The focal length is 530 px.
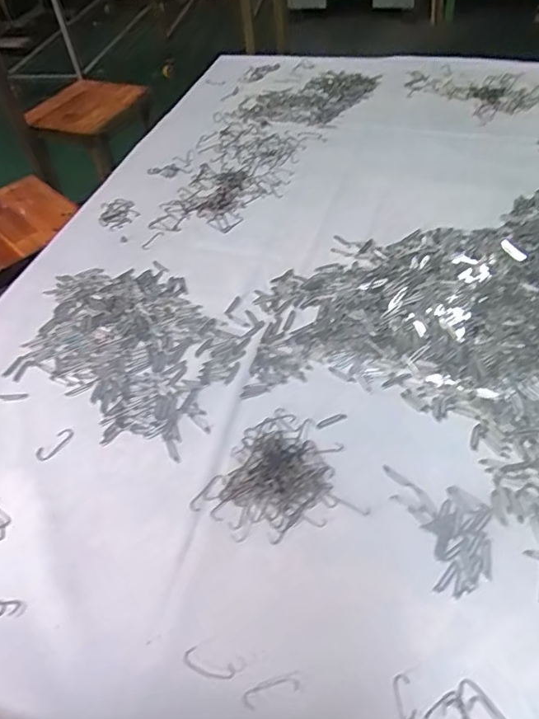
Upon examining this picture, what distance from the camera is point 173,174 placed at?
2.903 feet

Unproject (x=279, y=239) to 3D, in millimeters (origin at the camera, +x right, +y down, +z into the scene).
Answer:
(14, -169, 741)

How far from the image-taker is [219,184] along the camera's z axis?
33.27 inches

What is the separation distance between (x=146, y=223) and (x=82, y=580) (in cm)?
52.3

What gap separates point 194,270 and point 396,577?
461mm

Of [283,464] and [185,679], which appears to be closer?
[185,679]

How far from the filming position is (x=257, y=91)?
1.08m

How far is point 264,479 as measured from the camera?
19.51 inches

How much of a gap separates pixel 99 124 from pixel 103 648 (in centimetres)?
140.6

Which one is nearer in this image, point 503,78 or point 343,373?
point 343,373

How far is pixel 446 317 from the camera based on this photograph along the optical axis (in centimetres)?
59.2

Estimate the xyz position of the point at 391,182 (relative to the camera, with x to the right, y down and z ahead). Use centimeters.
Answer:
(18.5, -26.8, 79.9)

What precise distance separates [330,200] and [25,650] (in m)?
0.65

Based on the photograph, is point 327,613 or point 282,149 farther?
point 282,149

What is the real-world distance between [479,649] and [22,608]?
0.37m

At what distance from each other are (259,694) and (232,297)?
1.418 feet

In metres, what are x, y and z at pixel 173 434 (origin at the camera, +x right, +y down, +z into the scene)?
(-0.100, 0.078, 0.548)

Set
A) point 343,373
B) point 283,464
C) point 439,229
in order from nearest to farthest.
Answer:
point 283,464 → point 343,373 → point 439,229

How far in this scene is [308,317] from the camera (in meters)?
0.64

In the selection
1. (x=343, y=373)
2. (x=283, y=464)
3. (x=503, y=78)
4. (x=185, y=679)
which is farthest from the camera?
(x=503, y=78)

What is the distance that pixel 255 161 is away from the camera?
0.89 meters

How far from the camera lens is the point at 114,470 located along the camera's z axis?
52.8 centimetres

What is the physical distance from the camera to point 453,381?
0.55 meters
